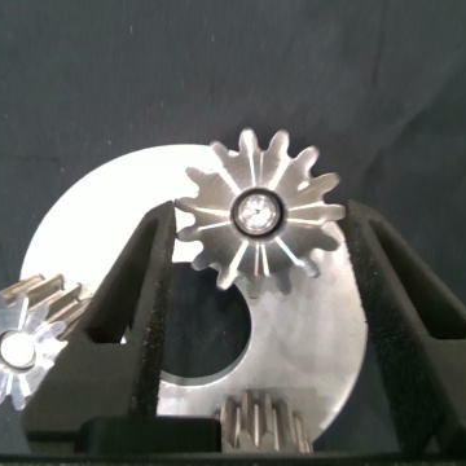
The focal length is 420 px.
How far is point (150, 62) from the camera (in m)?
0.157
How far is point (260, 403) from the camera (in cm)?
15.8
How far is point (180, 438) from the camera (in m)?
0.060
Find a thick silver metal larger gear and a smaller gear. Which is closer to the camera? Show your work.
Thick silver metal larger gear: pixel (259, 209), depth ≈ 11.5 cm
Smaller gear: pixel (31, 311), depth ≈ 14.2 cm
Depths: 11.5 < 14.2
Closer to the camera: thick silver metal larger gear
